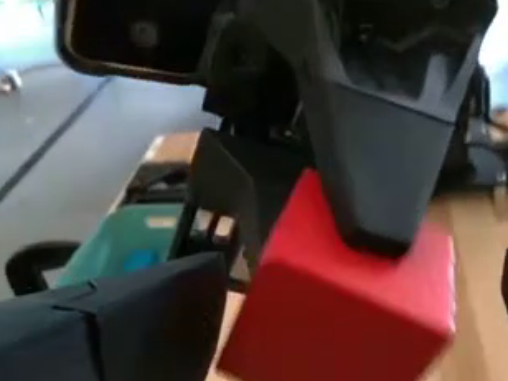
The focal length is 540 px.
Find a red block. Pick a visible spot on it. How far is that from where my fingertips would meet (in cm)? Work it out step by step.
Where the fingertips would meet: at (363, 275), depth ≈ 11.0 cm
Red block: at (343, 332), depth ≈ 8.1 cm
Forward = object depth - fingertip depth = 8.1 - 11.0 = -2.9 cm
Right of the fingertips ≈ -0.6 cm
Down from the fingertips ≈ 0.4 cm
Total distance = sqrt(forward^2 + right^2 + down^2) = sqrt((-2.9)^2 + (-0.6)^2 + 0.4^2) = 3.0 cm
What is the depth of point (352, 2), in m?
0.129
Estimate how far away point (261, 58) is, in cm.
16.3
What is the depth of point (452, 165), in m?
0.592
